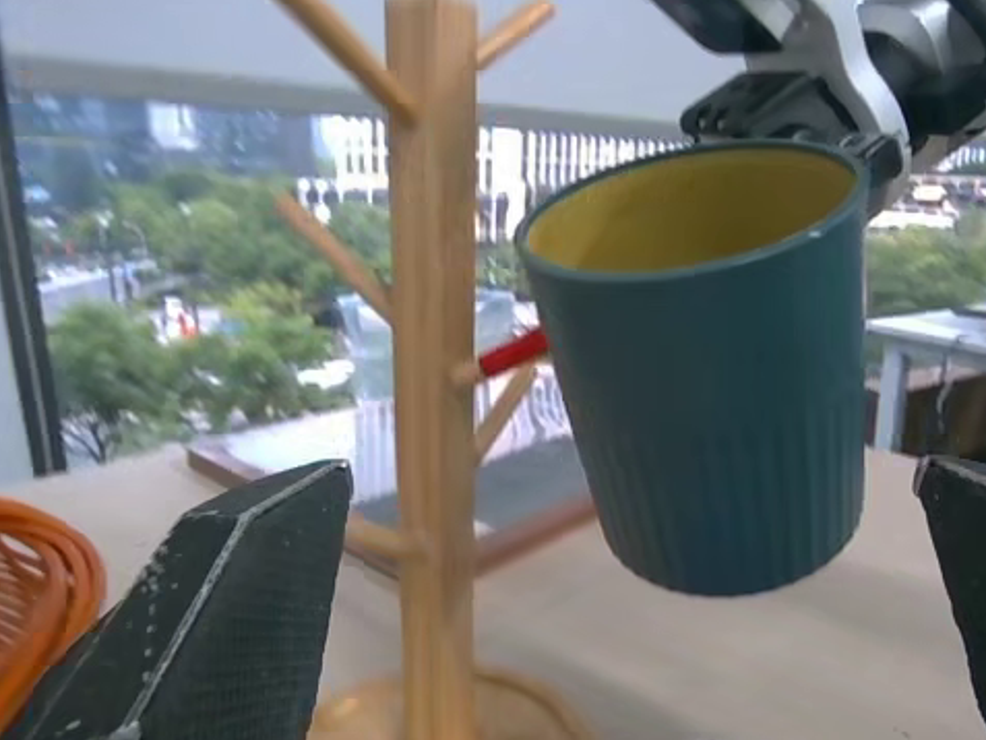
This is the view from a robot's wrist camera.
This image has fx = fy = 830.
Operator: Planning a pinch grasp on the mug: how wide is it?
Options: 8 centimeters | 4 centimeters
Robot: 8 centimeters
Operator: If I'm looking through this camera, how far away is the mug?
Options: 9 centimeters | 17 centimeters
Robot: 17 centimeters
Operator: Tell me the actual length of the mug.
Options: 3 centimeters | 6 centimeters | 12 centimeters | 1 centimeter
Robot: 12 centimeters
